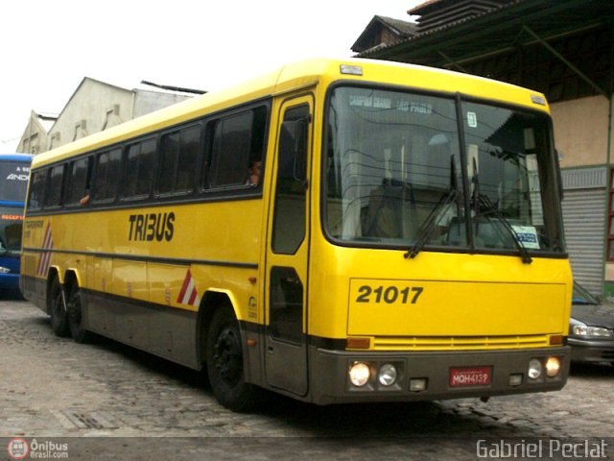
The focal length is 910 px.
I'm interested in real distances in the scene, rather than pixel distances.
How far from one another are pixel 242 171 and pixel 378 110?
5.48 feet

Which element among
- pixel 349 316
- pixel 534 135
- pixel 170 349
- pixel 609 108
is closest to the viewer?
pixel 349 316

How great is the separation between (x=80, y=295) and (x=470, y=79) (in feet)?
25.0

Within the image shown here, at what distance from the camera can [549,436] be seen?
7566mm

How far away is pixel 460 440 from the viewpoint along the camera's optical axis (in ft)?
24.0

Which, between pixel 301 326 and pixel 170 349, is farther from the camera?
pixel 170 349

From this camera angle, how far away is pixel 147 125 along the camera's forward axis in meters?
10.9

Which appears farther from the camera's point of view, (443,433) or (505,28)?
(505,28)

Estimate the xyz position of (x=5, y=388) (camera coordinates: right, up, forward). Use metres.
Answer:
(-3.02, -1.58, 9.07)

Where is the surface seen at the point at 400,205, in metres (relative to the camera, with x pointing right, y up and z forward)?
(0.71, 0.19, 6.87)

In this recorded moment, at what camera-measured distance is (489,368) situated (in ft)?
23.1

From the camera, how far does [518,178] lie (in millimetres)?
7512

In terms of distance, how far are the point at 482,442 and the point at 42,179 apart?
10791 mm

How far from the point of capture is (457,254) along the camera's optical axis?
23.0ft

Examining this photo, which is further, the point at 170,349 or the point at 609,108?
the point at 609,108

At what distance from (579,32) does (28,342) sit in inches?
526

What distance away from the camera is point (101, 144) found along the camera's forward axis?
41.7ft

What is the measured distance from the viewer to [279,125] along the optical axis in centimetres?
756

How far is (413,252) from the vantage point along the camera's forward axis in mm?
6777

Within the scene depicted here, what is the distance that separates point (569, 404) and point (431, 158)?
371 cm

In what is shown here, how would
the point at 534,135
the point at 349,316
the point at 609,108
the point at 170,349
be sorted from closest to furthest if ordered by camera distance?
1. the point at 349,316
2. the point at 534,135
3. the point at 170,349
4. the point at 609,108

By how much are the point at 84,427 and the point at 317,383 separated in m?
2.04

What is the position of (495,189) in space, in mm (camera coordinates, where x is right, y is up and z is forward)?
(1522, 329, 7312)
